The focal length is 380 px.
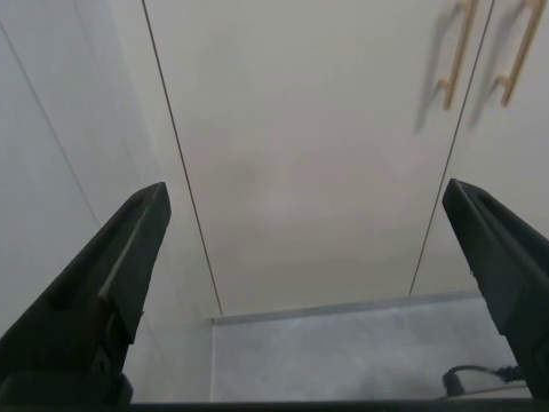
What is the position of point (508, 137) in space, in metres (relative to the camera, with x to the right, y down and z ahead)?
(0.316, -0.092, 0.496)

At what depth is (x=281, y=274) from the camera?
2.274ft

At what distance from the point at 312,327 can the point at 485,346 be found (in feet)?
1.262

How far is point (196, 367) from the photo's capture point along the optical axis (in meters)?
0.658

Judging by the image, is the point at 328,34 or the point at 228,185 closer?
the point at 328,34

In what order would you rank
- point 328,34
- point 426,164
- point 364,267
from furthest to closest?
1. point 364,267
2. point 426,164
3. point 328,34

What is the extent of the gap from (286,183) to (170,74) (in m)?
0.211

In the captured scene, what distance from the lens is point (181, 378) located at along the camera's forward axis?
566 millimetres

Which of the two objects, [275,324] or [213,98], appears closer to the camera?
[213,98]

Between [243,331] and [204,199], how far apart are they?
0.422 metres

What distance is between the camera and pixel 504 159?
1.704 feet

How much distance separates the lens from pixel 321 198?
56.4 cm

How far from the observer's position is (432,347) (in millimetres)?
814

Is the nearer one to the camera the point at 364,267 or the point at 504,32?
the point at 504,32

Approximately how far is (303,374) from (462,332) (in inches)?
14.88

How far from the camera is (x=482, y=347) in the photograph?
2.657 ft

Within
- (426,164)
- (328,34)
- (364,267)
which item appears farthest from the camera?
(364,267)

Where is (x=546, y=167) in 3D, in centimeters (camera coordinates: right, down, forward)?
(39.9, -5.6, 53.6)

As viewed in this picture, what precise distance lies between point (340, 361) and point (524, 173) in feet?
1.691

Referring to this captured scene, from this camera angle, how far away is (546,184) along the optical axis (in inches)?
21.95

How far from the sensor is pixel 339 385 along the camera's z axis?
764 mm

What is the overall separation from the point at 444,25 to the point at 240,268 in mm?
480

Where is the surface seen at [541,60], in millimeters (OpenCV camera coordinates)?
(315, -172, 432)
